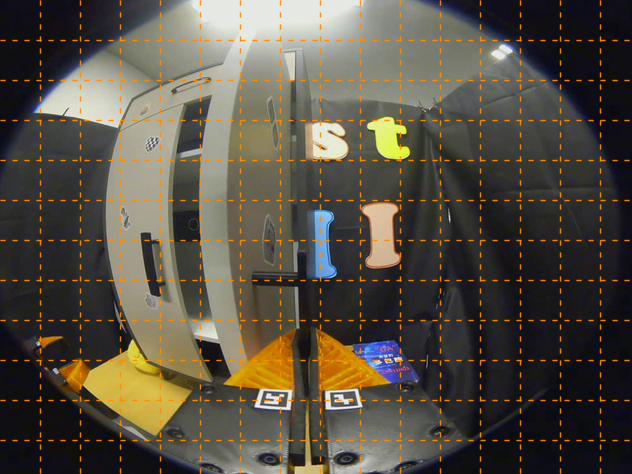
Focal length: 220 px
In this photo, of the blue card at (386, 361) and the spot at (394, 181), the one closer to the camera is the blue card at (386, 361).
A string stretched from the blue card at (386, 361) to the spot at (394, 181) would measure 836 mm.
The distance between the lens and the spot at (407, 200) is 902 mm.
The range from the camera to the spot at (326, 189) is 912 mm.
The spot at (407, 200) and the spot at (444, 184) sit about 204 mm from each other.
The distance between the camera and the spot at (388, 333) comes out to 935 mm.
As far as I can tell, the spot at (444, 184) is 816 mm from the camera.
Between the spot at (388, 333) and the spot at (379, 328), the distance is 64 mm.
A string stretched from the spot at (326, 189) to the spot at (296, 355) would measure 871 mm.
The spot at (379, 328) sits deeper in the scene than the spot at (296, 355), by 834 mm.
